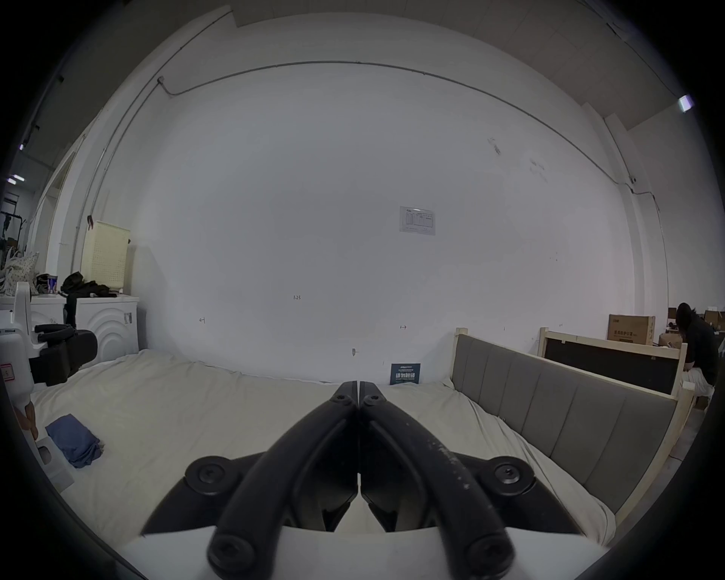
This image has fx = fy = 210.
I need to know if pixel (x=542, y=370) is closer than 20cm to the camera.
nope
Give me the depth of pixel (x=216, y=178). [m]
It's 1.137m away.
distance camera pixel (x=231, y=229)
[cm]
114.1cm from the camera.
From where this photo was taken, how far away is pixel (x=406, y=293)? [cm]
Maybe 120.4cm.
